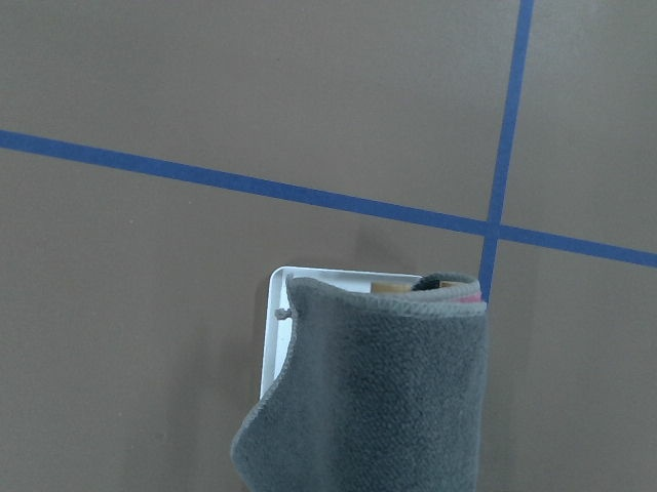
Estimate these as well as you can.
Q: I want to know how far the spot at pixel (x=132, y=320) is from the camera.
A: 28.2 cm
Q: I want to know how far the spot at pixel (x=194, y=37) is from the camera.
A: 28.8 cm
Q: I want to know how far the spot at pixel (x=598, y=66) is from the camera.
A: 34.4 cm
Q: I want to know how far the spot at pixel (x=290, y=35) is from the camera.
A: 30.0 cm
Q: I want to know how far the spot at pixel (x=465, y=294) is from the camera.
A: 19.0 cm
